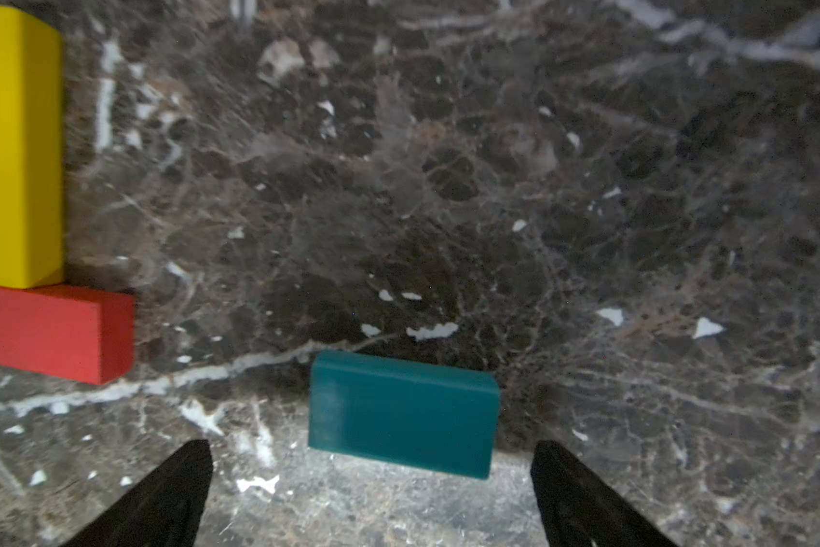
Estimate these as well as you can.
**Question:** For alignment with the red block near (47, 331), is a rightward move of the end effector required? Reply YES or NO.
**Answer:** NO

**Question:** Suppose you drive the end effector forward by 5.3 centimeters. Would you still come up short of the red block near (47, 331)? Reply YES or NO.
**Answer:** NO

